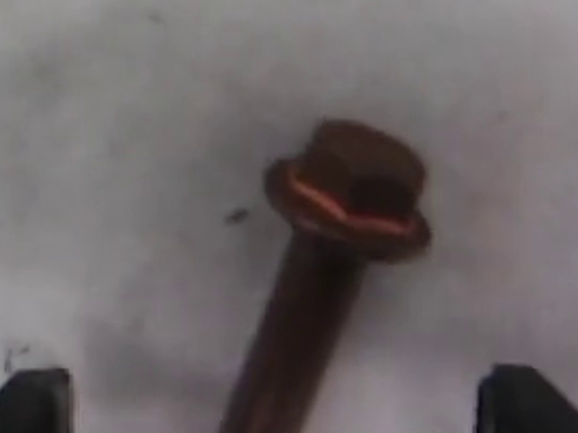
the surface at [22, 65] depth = 128 millimetres
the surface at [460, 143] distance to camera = 137 millimetres
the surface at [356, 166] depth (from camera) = 125 millimetres
